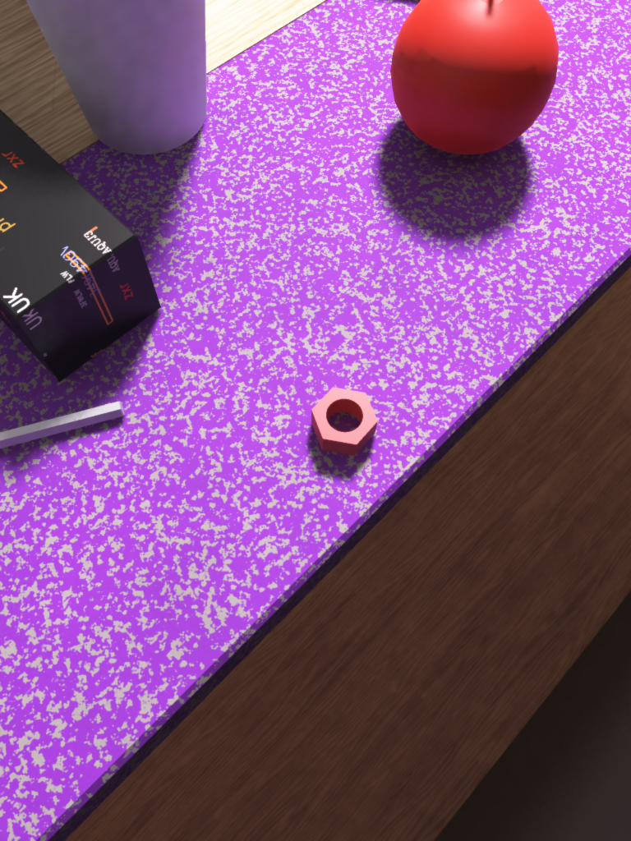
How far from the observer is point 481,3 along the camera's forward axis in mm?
243

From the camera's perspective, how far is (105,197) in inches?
10.97

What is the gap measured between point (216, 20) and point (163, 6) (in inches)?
4.19

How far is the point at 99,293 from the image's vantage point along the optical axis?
8.85 inches

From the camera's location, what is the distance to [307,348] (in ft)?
0.822

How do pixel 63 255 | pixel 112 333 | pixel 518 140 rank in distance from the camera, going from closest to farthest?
1. pixel 63 255
2. pixel 112 333
3. pixel 518 140

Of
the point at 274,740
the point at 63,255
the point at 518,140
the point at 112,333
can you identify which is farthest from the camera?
the point at 274,740

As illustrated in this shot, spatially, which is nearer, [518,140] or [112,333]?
[112,333]

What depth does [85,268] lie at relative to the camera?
0.213 m

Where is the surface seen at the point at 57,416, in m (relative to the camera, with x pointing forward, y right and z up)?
(0.238, -0.089, 0.001)

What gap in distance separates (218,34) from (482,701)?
2.491ft

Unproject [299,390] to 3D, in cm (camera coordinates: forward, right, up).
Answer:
(24.3, -0.6, 1.1)

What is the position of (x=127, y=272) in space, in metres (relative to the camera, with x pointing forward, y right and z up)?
(0.228, -0.062, 0.049)

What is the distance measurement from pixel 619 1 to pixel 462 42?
0.152m

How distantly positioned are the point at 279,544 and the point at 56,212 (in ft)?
0.422

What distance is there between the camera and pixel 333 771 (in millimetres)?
788

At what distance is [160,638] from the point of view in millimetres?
207

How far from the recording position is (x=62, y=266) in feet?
0.699

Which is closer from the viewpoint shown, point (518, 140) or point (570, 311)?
point (570, 311)

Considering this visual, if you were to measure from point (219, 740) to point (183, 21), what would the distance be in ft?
2.493

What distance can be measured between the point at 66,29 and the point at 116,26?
18 millimetres

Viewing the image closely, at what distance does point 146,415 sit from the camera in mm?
238
